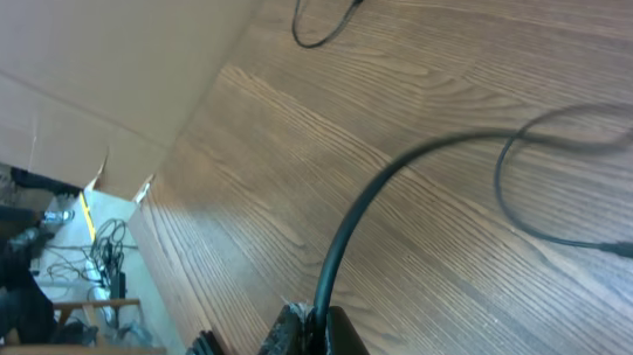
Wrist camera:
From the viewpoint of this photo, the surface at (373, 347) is forty-one centimetres away.
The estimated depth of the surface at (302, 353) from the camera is seven centimetres.
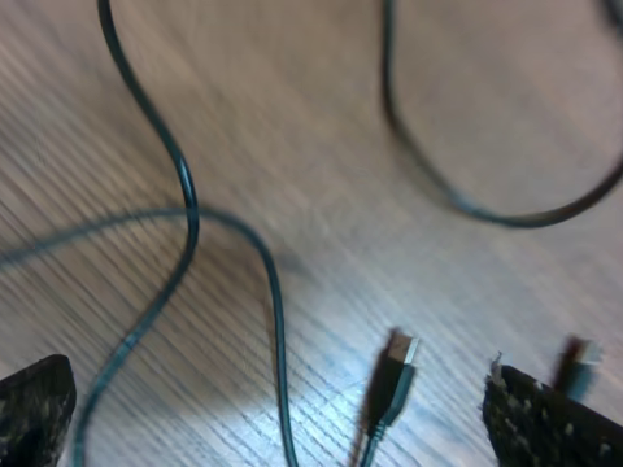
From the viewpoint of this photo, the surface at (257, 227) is twenty centimetres away.
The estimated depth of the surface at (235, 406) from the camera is eighteen centimetres.
